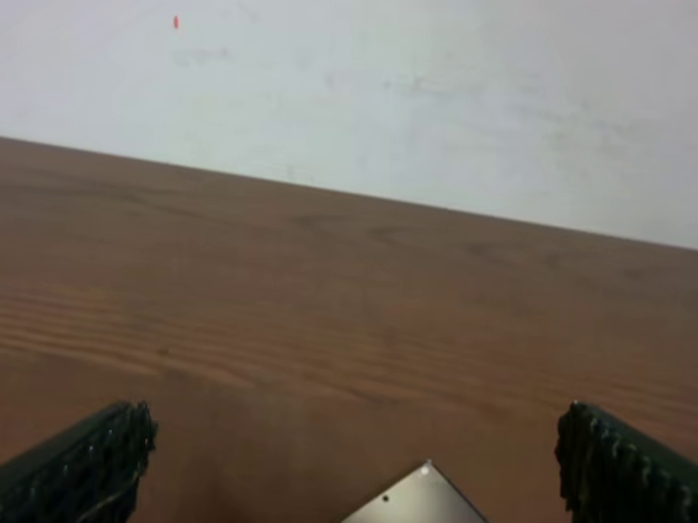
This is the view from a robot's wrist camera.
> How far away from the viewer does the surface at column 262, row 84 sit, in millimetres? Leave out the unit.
549
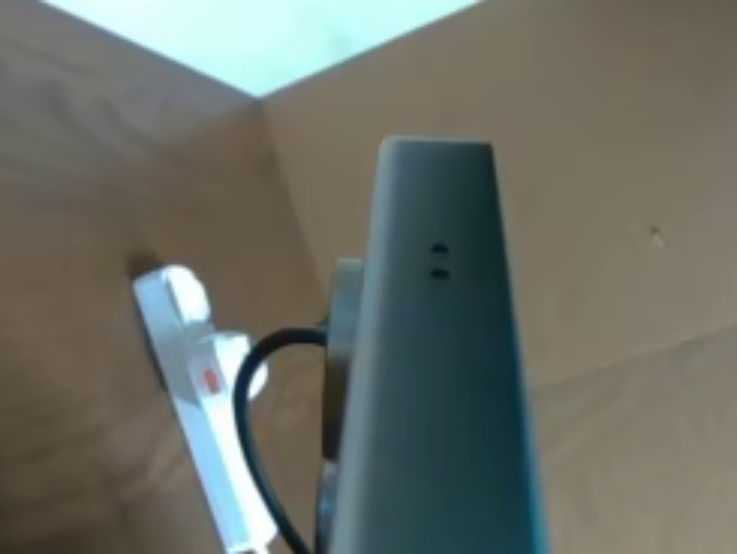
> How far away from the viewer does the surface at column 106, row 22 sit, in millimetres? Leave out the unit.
795
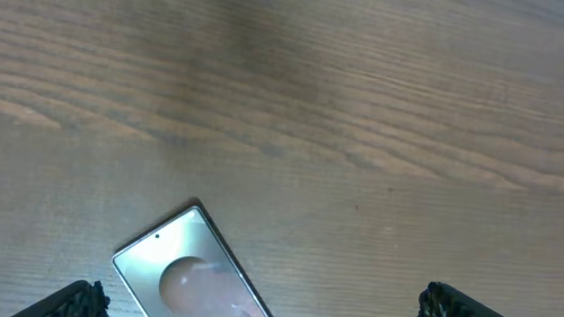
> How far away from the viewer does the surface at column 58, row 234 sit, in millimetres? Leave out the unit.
265
